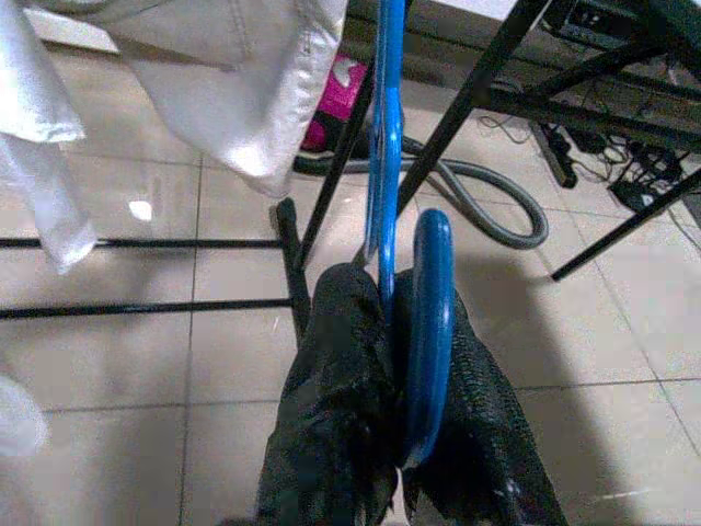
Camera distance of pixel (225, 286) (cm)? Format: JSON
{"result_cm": 86.8}
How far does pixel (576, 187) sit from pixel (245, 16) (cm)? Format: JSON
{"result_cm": 130.3}
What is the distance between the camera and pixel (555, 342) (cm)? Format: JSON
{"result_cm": 103.8}
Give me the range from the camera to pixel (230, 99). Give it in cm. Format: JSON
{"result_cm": 44.6}
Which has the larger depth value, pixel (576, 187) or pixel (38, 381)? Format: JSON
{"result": "pixel (576, 187)"}
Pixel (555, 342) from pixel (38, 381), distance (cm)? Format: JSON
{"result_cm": 104.2}
